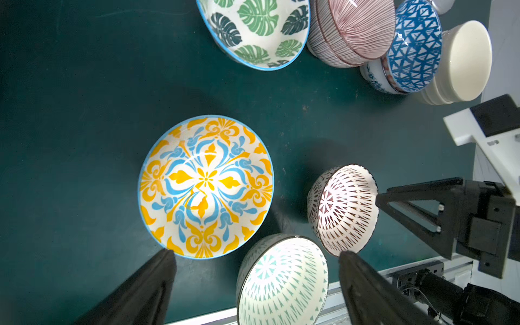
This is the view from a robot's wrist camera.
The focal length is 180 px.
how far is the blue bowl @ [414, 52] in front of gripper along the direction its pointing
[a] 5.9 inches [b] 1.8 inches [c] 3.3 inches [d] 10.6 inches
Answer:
d
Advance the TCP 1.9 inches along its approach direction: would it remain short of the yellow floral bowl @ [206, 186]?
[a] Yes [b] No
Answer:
a
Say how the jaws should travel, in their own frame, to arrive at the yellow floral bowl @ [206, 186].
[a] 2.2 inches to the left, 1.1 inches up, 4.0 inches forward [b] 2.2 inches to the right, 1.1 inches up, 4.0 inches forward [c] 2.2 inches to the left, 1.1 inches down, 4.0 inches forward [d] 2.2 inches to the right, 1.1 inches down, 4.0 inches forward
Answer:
c
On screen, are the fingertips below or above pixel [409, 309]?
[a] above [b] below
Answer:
a
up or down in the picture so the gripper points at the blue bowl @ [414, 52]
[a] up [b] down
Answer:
a
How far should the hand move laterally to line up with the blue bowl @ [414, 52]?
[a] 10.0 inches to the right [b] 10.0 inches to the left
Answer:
a
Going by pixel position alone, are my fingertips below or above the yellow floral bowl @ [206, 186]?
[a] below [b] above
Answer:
a
